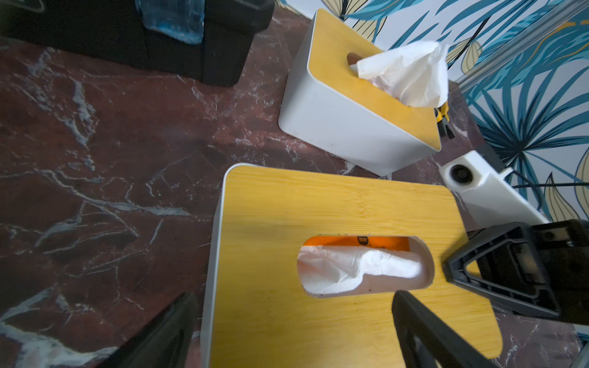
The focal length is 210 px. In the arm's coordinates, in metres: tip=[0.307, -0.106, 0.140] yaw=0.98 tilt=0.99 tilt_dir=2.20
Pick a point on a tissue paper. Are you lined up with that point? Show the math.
Tissue paper: at (357, 267)
Where the gripper would land if lowered vertically: (271, 297)
Offset right in the image: about 0.062 m
Offset up in the image: about 0.016 m
Image right, in the arm's axes = (cos(yaw), sin(yaw)) = (cos(0.98), sin(0.98)) = (0.557, 0.830)
Image up, in the arm's axes = (-sin(yaw), cos(yaw)) = (-0.830, 0.557)
Move = offset right * image right + offset up * image up = 0.062 * (0.557, 0.830) + 0.016 * (-0.830, 0.557) = (0.021, 0.060) m
New position = tip + move = (0.307, -0.106) + (0.021, 0.060) = (0.328, -0.046) m
Distance to move = sqrt(0.021^2 + 0.060^2) = 0.064 m
Lined up (within 0.02 m)? 0.064 >= 0.02, so no
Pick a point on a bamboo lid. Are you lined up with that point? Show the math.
Bamboo lid: at (318, 207)
Where the gripper would land if lowered vertically: (271, 297)
Offset right in the image: about 0.033 m
Offset up in the image: about 0.053 m
Image right, in the arm's axes = (cos(yaw), sin(yaw)) = (cos(0.98), sin(0.98)) = (0.557, 0.830)
Image up, in the arm's axes = (-sin(yaw), cos(yaw)) = (-0.830, 0.557)
Move = offset right * image right + offset up * image up = 0.033 * (0.557, 0.830) + 0.053 * (-0.830, 0.557) = (-0.026, 0.057) m
New position = tip + move = (0.307, -0.106) + (-0.026, 0.057) = (0.281, -0.049) m
Distance to move = sqrt((-0.026)^2 + 0.057^2) = 0.063 m
Lined up (within 0.02 m)? 0.063 >= 0.02, so no
